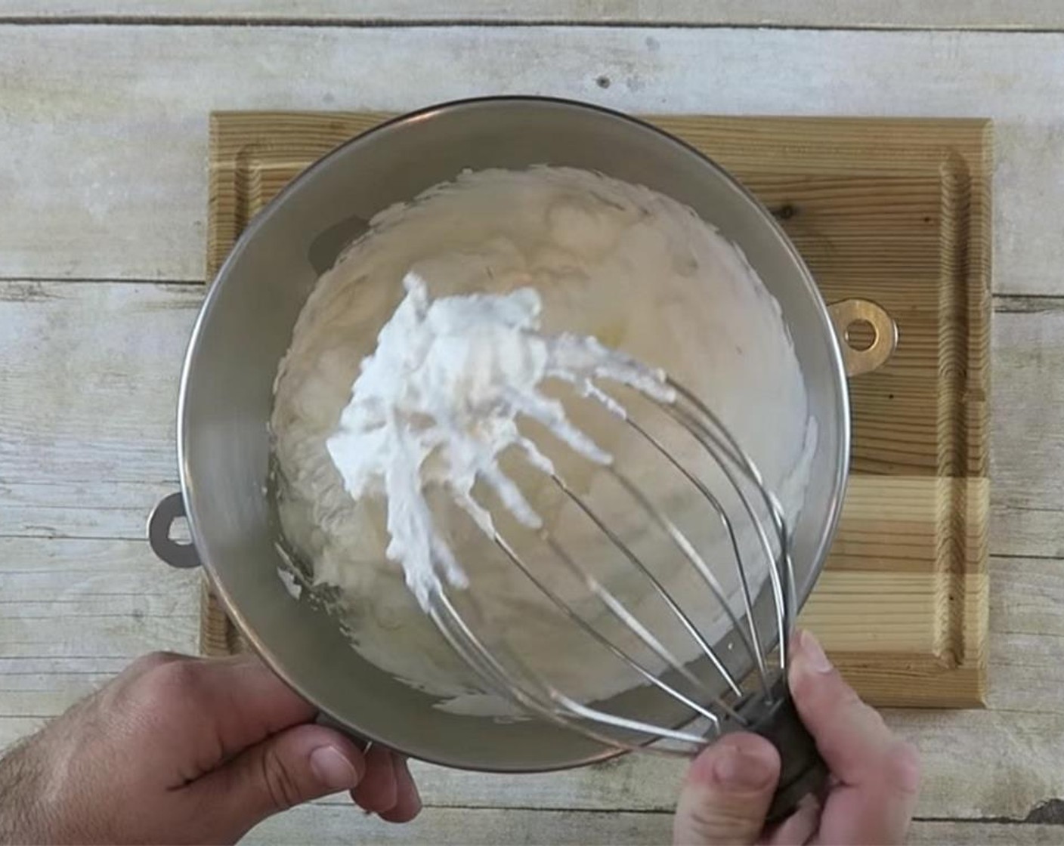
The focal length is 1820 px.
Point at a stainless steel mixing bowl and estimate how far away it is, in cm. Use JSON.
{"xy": [266, 332], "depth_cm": 60.7}
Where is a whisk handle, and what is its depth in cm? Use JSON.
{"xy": [790, 750], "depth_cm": 52.2}
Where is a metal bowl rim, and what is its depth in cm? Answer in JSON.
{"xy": [406, 121], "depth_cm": 58.5}
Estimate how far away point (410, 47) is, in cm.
72.9
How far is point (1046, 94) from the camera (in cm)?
71.9
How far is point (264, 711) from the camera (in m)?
0.60
